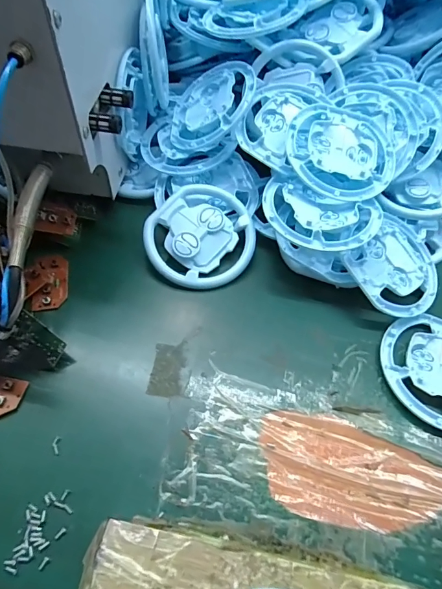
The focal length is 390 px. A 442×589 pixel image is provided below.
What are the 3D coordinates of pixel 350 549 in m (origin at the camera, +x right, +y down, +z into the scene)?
(0.083, 0.164, 0.253)

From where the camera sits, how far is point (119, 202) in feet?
1.363

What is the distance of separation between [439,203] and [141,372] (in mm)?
336

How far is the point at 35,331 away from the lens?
0.316 meters

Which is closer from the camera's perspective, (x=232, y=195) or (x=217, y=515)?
(x=217, y=515)

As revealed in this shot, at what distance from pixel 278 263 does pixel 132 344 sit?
162mm

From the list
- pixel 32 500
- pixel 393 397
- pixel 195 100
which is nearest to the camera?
pixel 32 500

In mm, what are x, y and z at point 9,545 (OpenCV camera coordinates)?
(-130, 154, 241)

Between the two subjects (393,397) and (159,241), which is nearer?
(393,397)

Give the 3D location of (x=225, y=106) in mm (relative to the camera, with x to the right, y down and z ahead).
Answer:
(5, -182, 381)

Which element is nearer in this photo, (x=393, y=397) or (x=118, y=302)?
(x=393, y=397)

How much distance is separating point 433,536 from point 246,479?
0.129 meters

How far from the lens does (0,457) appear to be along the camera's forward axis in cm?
26.9

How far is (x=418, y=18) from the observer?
45.2cm

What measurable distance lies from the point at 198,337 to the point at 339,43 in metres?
0.336

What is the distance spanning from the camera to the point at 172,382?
30.9 centimetres

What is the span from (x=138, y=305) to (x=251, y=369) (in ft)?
0.382

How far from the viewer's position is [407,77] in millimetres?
408

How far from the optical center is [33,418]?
288 mm

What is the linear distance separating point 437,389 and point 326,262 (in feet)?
0.447

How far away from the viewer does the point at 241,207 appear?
386mm

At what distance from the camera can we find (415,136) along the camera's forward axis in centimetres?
38.4

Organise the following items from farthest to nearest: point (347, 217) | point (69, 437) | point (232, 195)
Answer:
1. point (232, 195)
2. point (347, 217)
3. point (69, 437)
